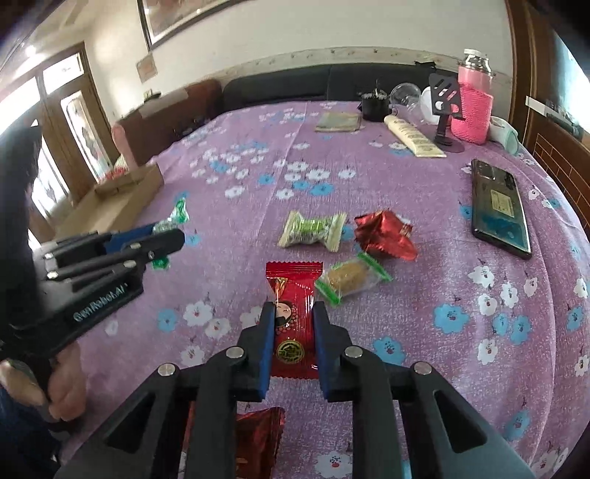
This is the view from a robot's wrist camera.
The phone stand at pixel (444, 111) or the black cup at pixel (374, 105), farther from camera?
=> the black cup
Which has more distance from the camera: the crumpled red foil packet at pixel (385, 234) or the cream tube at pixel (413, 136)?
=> the cream tube
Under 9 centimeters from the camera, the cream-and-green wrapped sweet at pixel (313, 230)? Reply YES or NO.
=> NO
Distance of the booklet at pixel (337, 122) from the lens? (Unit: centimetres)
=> 38.7 centimeters
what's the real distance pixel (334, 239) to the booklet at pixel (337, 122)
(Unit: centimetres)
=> 32.8 centimeters
